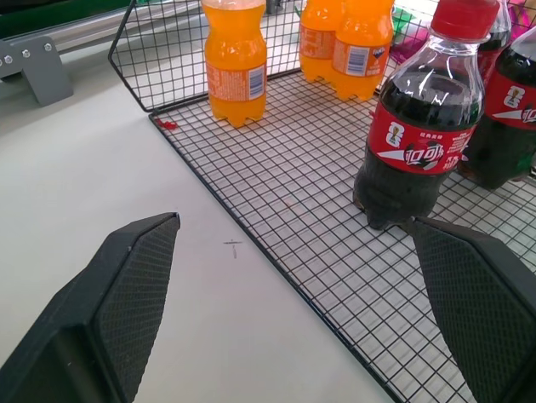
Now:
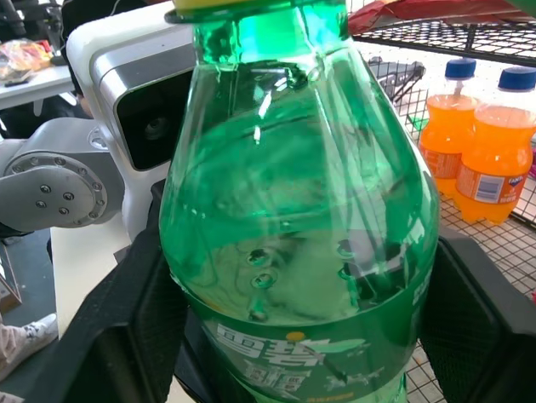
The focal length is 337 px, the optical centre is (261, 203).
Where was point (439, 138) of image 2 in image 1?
[317, 16]
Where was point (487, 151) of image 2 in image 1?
[356, 21]
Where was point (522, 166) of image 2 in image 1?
[384, 38]
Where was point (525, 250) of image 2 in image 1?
hidden
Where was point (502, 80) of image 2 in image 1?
out of view
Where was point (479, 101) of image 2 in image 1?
out of view
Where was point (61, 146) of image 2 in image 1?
out of view
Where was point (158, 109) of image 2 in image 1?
out of view
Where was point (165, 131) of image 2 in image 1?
out of view
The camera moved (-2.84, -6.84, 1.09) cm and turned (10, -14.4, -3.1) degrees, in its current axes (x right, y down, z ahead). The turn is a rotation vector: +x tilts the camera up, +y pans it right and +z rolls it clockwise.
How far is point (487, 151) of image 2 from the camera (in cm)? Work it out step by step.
In image 1: (356, 21)
Lens distortion: small
Corrected for the turn = (356, 21) rotated by (-10, 14.4, 3.1) degrees = (454, 84)
Shift in y = 84 - 151 = -67 px
Pixels from centre = 84 - 203 = -119 px
Depth = (focal length * move down - pixels from centre * move ahead) / shift = (337 * (-6.84) - (-119) * 1.09) / (-67) = (-2305.08 - (-129.71)) / (-67) = -2175.37 / (-67) = 32.5 cm
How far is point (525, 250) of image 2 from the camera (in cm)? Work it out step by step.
In image 1: hidden, so can't triangulate
Depth ~ 32.7 cm
